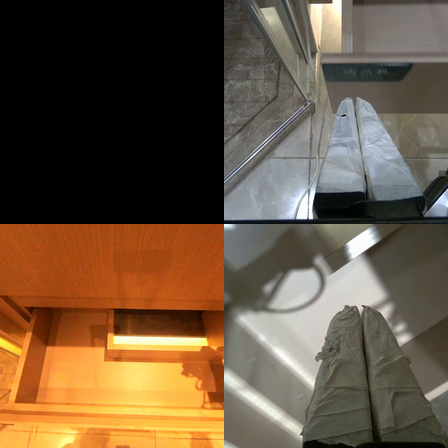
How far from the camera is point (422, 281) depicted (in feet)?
1.528

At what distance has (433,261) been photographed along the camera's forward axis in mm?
449

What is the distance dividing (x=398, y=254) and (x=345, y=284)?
9.6cm

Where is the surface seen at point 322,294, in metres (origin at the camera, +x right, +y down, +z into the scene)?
(-0.022, -0.068, 0.435)

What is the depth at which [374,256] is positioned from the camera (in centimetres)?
41.7

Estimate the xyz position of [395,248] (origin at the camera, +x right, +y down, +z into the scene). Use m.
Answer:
(0.094, -0.139, 0.417)

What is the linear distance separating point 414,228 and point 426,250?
1.83 inches

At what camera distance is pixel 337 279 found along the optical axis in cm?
42.7

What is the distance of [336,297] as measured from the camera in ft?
1.457

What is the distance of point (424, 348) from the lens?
51.3 cm

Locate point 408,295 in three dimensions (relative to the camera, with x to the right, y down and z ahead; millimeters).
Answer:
(131, -73, 476)

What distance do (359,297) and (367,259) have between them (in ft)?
0.219

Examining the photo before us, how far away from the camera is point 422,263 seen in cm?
44.5

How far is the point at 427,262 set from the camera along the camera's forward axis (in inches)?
17.58

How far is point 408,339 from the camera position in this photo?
544mm
